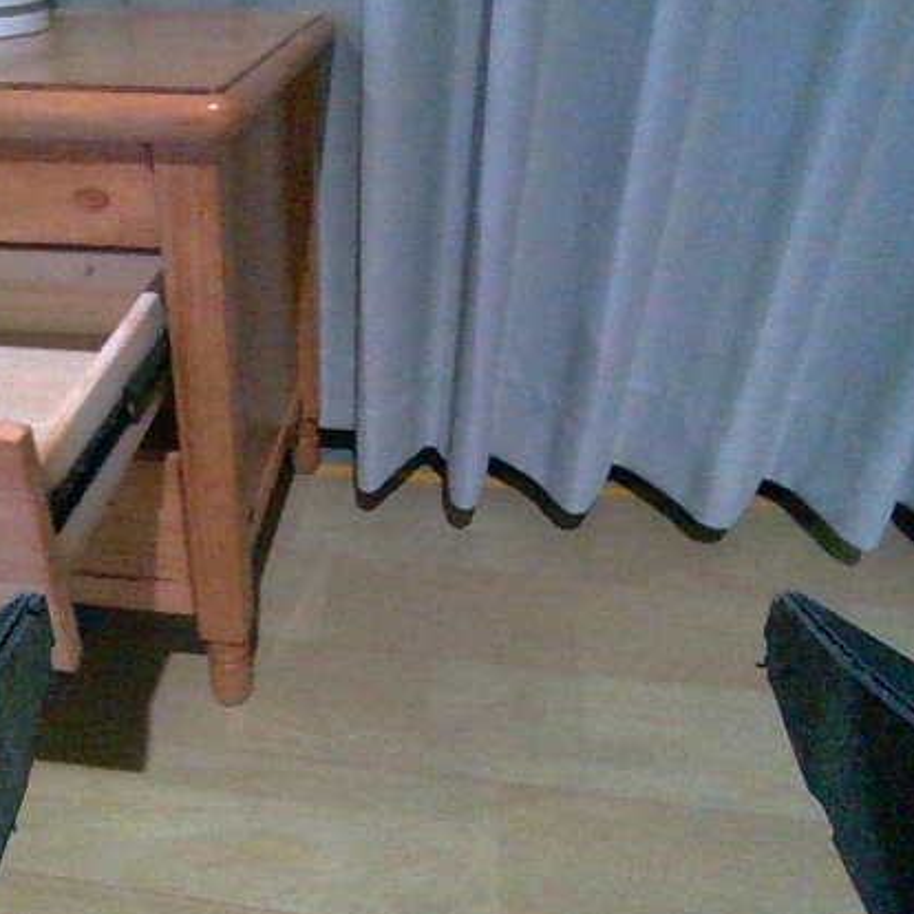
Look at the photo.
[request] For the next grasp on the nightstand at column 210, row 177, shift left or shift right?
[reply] left
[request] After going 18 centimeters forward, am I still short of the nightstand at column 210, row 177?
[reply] yep
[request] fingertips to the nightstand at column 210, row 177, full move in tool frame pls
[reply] left 7.8 centimeters, down 5.7 centimeters, forward 42.7 centimeters
